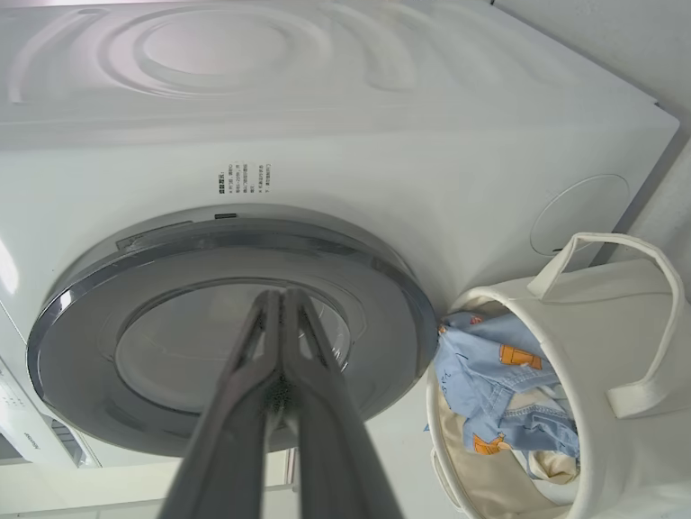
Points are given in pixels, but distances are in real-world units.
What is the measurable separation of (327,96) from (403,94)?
7.9cm

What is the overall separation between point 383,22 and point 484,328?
17.79 inches

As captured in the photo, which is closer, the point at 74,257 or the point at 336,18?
the point at 74,257

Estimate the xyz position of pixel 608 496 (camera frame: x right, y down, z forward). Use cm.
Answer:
(20.7, 18.8, 38.4)

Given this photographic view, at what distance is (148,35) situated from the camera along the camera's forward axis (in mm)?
521

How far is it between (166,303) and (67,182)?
0.574ft

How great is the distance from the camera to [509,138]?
1.415ft

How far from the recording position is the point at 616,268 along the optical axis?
50.3cm

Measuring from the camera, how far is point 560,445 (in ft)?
1.599

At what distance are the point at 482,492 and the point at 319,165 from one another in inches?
18.47

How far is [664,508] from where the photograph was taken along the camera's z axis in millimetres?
470

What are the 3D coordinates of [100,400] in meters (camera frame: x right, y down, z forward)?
(-0.326, 0.189, 0.556)

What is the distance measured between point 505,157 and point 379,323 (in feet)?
0.756

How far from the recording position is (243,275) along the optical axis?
0.448m

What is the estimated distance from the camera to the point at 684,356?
44.1 cm

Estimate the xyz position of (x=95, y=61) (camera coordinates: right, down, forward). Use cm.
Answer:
(-27.7, -22.0, 44.6)

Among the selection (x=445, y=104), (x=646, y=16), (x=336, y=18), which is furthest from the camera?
(x=336, y=18)

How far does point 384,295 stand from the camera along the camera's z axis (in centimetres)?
49.2

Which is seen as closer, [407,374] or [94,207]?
[94,207]

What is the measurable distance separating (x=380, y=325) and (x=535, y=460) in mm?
234

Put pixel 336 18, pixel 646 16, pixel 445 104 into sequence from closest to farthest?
pixel 445 104 < pixel 646 16 < pixel 336 18

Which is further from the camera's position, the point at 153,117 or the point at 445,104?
the point at 445,104

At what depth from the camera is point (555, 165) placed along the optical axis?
47.0cm
